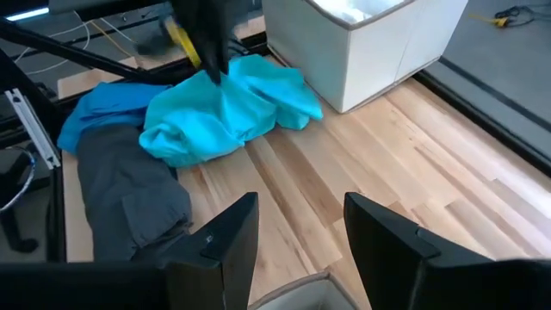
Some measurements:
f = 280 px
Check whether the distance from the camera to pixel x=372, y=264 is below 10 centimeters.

Yes

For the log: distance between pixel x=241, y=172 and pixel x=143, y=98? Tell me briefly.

The distance separating pixel x=241, y=172 and pixel x=143, y=98 is roughly 26.5 centimeters.

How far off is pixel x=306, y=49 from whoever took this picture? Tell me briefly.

In camera coordinates, pixel x=306, y=49 has a depth of 53.2 centimeters.

